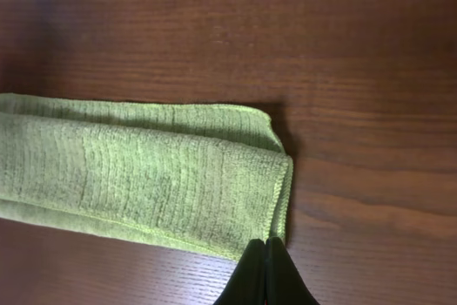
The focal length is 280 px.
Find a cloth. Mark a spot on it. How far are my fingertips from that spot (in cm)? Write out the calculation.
Where the fingertips would meet: at (260, 259), depth ~ 9.5 cm
Cloth: at (156, 174), depth ~ 23.2 cm
Ahead = object depth - fingertip depth = 23.2 - 9.5 = 13.7 cm
Right of the fingertips ~ -8.6 cm
Down from the fingertips ~ -1.9 cm
Total distance = sqrt(ahead**2 + right**2 + down**2) = sqrt(13.7**2 + (-8.6)**2 + (-1.9)**2) = 16.3 cm
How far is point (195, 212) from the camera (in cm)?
22.3
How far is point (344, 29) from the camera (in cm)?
21.2
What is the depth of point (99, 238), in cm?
25.7
